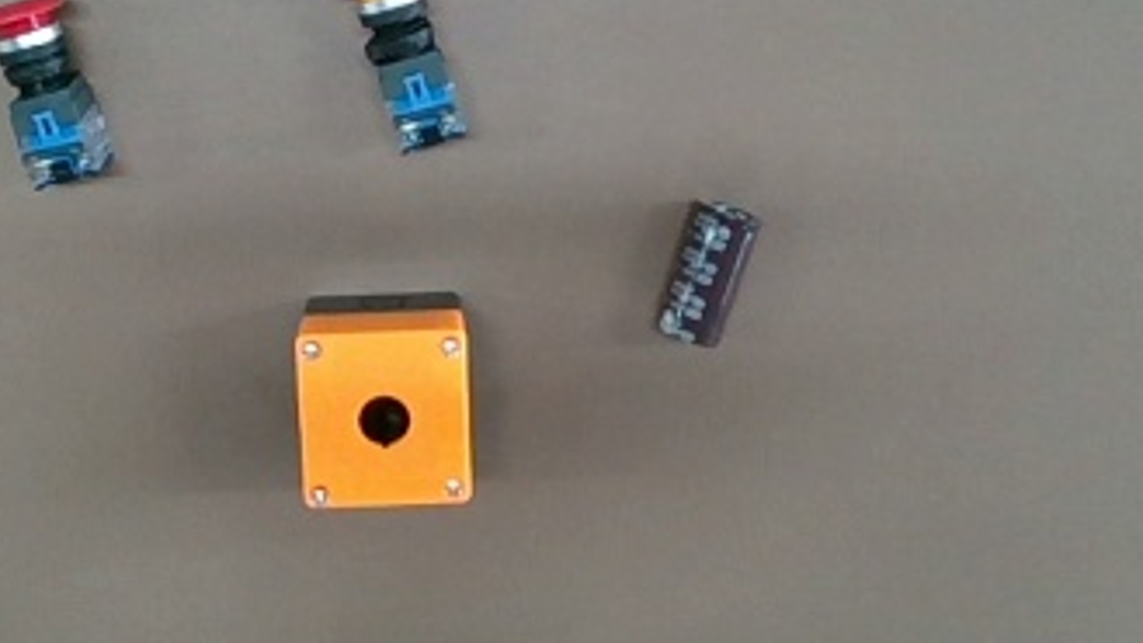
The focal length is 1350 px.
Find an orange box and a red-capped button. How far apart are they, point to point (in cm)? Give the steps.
Orange box: at (387, 425), depth: about 58.1 cm
Red-capped button: at (29, 15), depth: about 56.2 cm
Offset across the image: about 22.9 cm
Depth offset = 58.1 - 56.2 = 1.9 cm
Straight-line distance = sqrt(offset across the image^2 + depth offset^2) = sqrt(22.9^2 + 1.9^2) = 23.0 cm
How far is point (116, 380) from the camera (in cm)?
63.0
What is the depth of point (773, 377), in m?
0.637
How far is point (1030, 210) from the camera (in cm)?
62.3
